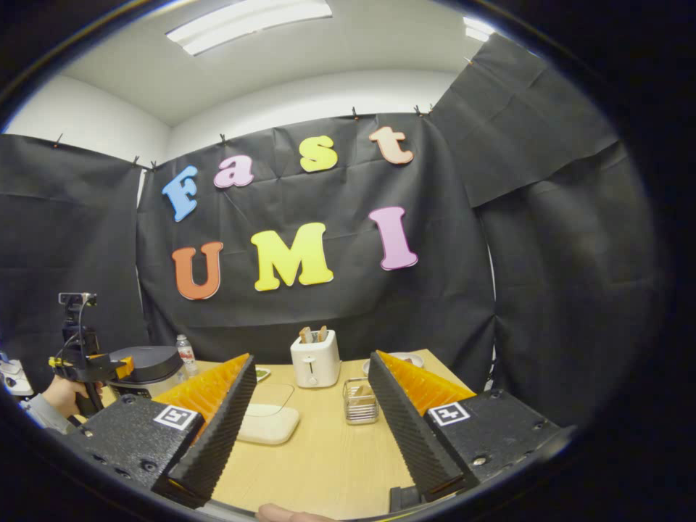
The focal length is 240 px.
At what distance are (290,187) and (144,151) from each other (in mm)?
1841

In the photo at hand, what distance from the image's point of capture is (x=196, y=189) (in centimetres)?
110.6

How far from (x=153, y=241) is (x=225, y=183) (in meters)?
0.596

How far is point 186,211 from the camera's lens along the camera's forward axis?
42.47 inches

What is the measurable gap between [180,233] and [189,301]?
17.86 inches

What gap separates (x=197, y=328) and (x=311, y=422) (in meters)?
0.863

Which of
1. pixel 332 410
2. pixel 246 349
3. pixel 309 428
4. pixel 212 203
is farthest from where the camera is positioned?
pixel 212 203

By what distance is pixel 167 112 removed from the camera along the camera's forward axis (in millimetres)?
1528

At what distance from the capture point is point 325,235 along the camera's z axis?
42.10 inches

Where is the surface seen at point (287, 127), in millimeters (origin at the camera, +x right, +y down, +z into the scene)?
(-333, -949, 1196)

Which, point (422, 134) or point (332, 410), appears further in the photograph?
point (422, 134)

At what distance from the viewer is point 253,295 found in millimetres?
1003

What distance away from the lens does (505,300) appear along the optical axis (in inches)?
34.59

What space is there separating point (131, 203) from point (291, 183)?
103.3 centimetres

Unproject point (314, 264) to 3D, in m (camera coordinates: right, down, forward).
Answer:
(-0.149, 0.017, 1.034)

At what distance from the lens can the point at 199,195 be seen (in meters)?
1.098

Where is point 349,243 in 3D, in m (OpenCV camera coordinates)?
(0.009, -0.086, 1.040)

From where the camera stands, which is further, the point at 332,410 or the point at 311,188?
the point at 311,188

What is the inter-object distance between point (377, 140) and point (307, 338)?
119.3 centimetres

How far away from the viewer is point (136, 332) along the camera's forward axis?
30.67 inches

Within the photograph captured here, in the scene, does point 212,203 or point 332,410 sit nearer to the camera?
point 332,410

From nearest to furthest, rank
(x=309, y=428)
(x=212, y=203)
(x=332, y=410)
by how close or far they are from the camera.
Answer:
(x=309, y=428) < (x=332, y=410) < (x=212, y=203)

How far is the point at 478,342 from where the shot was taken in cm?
94.2
